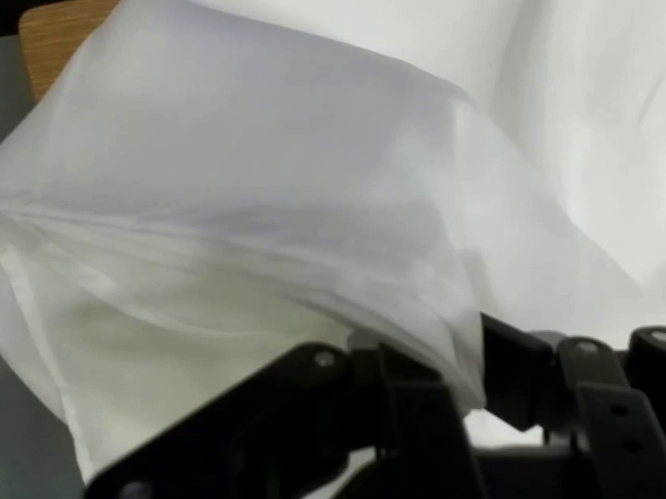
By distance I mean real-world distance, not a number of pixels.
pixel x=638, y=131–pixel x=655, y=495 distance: 30.8 cm.
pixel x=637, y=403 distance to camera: 9.7 cm.
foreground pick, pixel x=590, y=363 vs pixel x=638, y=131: Pixel x=590, y=363.
